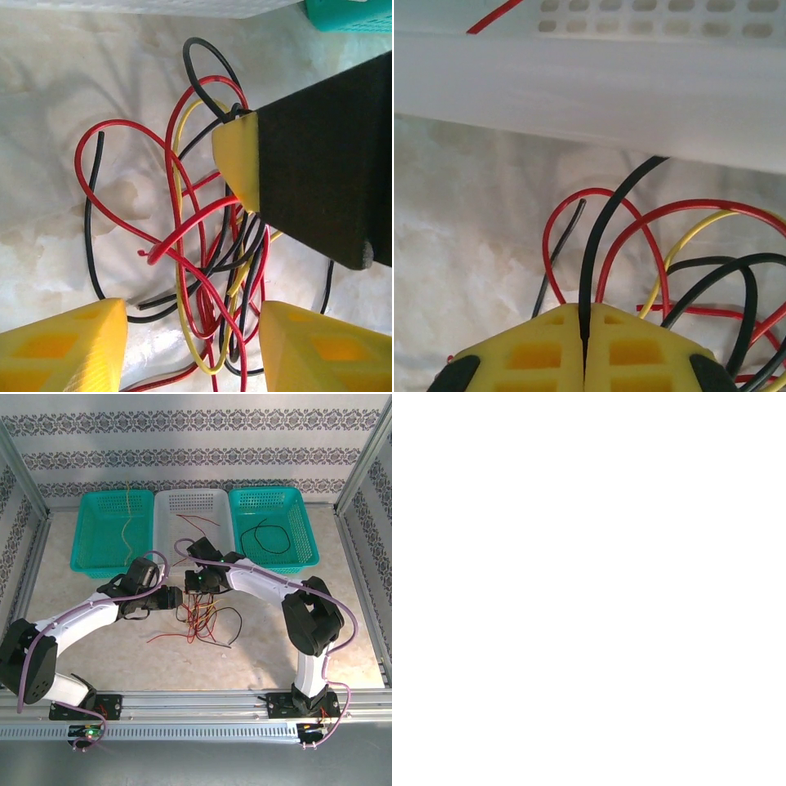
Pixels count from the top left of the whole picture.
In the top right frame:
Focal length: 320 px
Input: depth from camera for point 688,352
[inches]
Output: 2.5
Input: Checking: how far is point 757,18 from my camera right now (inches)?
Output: 5.1
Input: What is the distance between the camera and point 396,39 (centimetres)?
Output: 6.7
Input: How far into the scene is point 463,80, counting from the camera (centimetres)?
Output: 6.1
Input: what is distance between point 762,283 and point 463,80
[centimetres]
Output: 14.4
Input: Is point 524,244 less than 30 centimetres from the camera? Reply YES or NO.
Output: YES.
